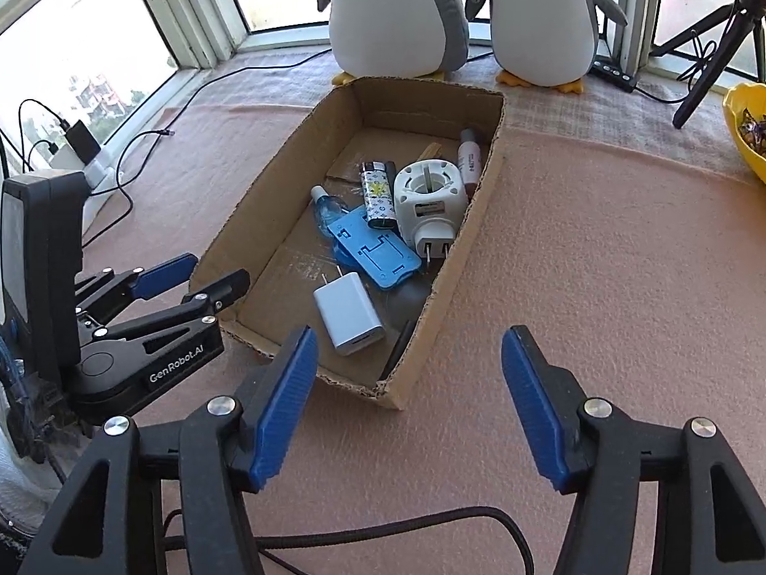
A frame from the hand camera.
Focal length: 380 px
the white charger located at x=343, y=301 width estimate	1.4 inches
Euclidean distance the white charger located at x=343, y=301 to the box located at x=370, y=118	8.6 inches
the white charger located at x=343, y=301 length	2.0 inches
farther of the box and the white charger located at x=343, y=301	the box
